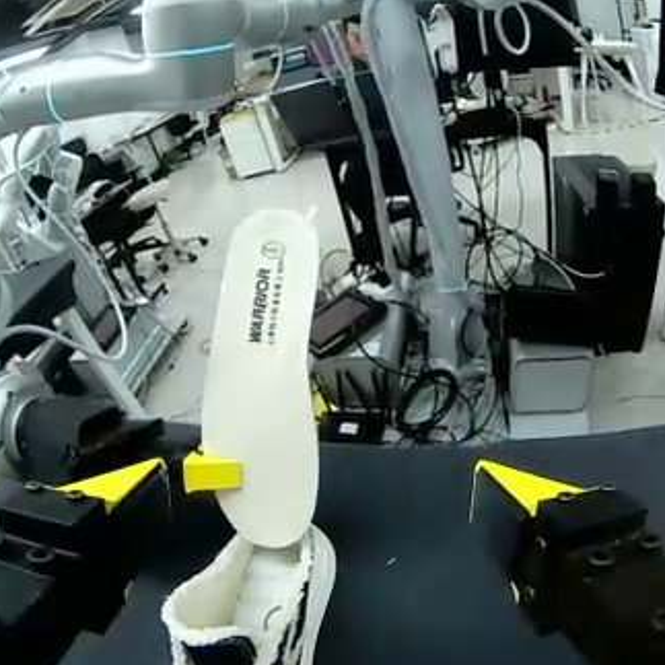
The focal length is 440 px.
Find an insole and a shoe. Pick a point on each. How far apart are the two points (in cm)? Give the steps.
Insole: at (258, 423), depth ≈ 29.0 cm
Shoe: at (252, 583), depth ≈ 30.1 cm
Difference in the image plane ≈ 14.4 cm
Depth difference = 30.1 - 29.0 = 1.1 cm
Total distance = sqrt(difference in the image plane^2 + depth difference^2) = sqrt(14.4^2 + 1.1^2) = 14.4 cm
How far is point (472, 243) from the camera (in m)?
1.175
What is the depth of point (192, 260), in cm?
286.5
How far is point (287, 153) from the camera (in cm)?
408.7
